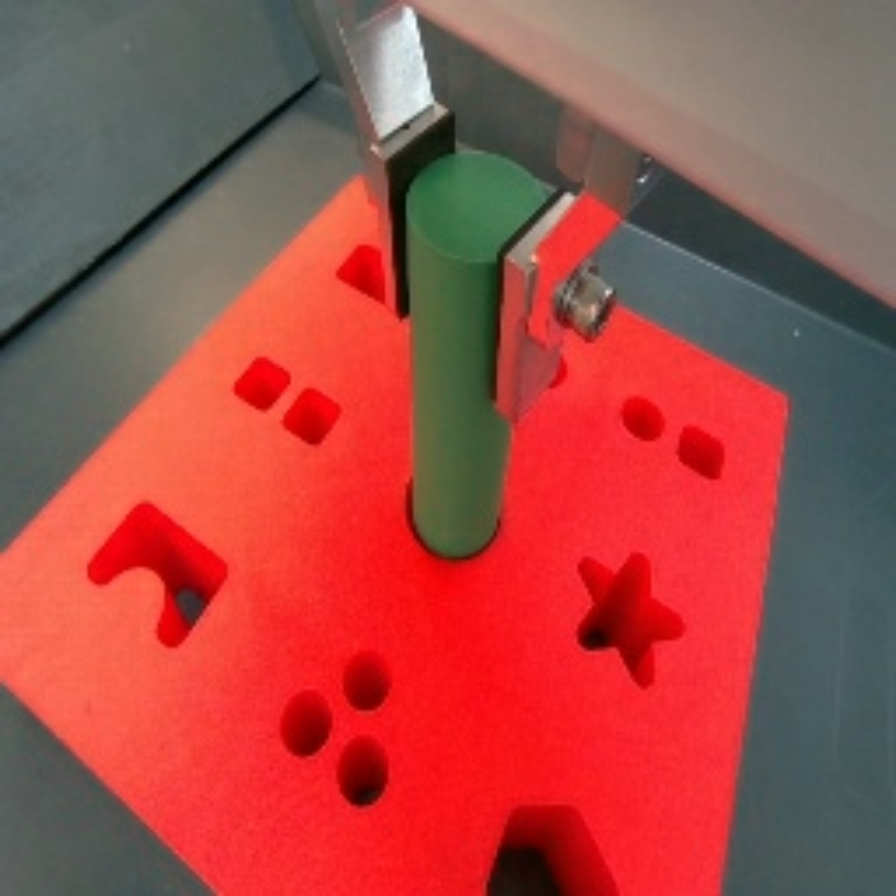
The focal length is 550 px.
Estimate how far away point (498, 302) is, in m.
0.124
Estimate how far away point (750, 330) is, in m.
0.334
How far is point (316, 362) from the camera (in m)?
0.225
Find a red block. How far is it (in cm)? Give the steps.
Pixel: (232, 614)
Opposite edges: (52, 504), (762, 603)
Apparent size = sqrt((762 - 52)**2 + (603 - 504)**2) = 717 px
Real size ~ 24.7 cm
Depth = focal length * real size / apparent size = 550 * 24.7 / 717 = 18.9 cm
